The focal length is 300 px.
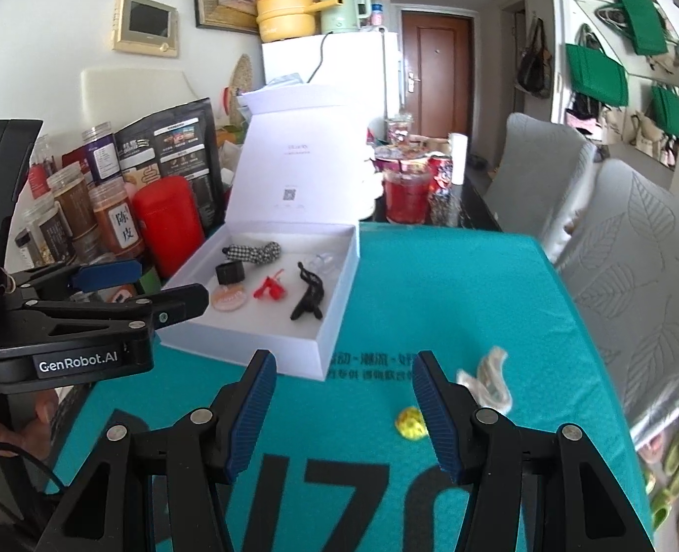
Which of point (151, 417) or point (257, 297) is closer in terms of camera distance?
point (151, 417)

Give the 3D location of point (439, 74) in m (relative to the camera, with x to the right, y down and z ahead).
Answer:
(1.260, -2.565, 3.106)

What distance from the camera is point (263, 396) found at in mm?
98

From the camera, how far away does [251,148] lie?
49.3 cm

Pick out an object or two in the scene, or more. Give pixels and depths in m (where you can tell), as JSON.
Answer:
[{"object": "red clip", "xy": [268, 288], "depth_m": 0.416}, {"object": "open white box", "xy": [341, 295]}, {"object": "small yellow clip", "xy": [411, 424], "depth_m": 0.227}, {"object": "pale clip", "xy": [487, 379], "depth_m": 0.242}]

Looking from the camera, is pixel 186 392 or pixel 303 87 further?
pixel 303 87

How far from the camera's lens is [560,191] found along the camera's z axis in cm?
59.9

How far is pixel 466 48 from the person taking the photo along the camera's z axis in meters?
2.79

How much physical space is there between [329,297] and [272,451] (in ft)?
0.67

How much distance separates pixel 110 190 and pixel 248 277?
0.809 ft

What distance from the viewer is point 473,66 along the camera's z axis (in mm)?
2809

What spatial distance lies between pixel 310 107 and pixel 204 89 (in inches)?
20.27

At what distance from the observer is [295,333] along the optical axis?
0.35 meters

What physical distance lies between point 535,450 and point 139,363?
0.439 feet

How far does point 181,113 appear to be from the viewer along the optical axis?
44.7cm

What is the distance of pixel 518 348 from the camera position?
0.30 meters

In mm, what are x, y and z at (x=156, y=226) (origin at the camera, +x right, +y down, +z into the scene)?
(-274, -73, 393)

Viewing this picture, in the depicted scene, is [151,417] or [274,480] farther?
[151,417]
